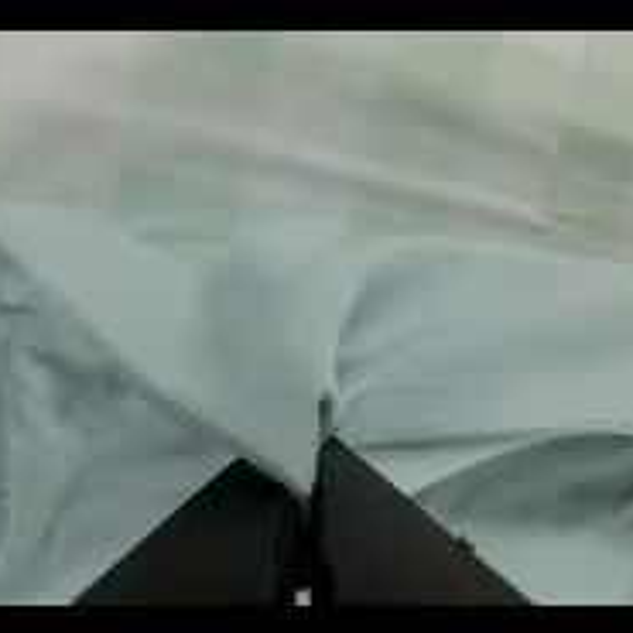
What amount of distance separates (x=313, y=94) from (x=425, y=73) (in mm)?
42

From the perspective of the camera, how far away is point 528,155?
0.978 ft

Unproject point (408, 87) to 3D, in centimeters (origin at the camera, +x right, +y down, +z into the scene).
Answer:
(3.1, -7.7, 27.8)

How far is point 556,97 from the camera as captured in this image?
0.30 meters

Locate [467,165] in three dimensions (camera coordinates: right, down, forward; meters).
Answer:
(0.053, -0.053, 0.289)

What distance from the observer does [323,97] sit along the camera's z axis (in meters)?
0.27

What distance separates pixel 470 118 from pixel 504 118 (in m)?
0.01

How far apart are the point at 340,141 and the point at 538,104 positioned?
8.0 cm

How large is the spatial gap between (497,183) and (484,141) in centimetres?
1.5

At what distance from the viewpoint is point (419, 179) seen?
28.2 centimetres

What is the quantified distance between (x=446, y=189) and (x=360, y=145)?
0.118 ft

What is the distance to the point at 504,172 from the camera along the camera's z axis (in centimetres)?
29.6

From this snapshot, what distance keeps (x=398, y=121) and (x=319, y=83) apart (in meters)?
0.03

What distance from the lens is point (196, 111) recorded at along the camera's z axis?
0.818 feet

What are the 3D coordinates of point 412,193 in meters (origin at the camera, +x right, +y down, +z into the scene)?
(0.033, -0.042, 0.281)

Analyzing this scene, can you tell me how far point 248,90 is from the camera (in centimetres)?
25.5

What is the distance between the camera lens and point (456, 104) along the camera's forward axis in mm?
284

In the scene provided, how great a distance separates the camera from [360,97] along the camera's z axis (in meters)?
0.27
